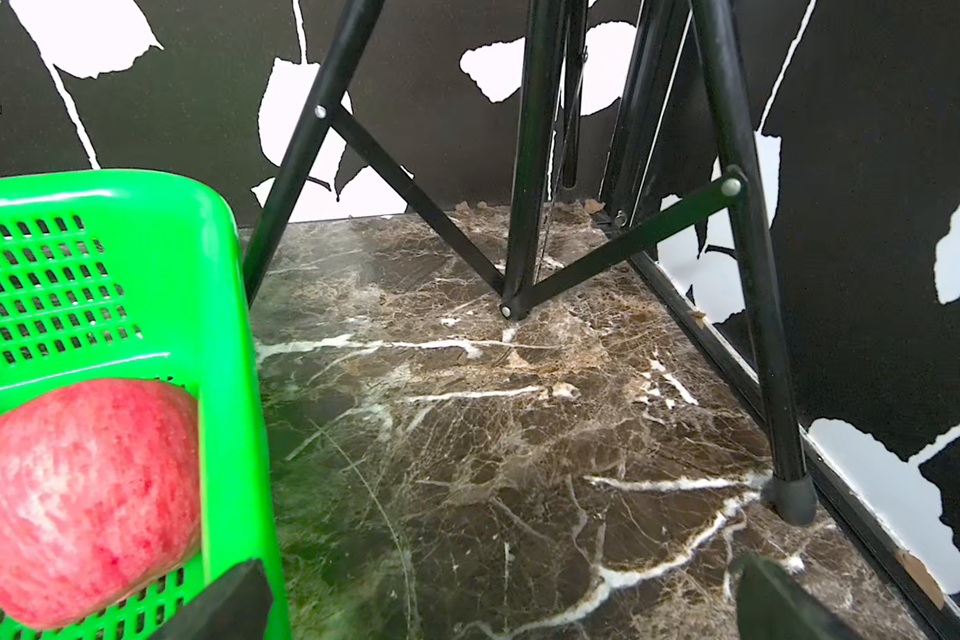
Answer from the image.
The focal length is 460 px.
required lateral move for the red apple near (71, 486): left
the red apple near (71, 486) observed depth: 140 millimeters
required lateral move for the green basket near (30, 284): left
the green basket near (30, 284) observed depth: 232 millimeters
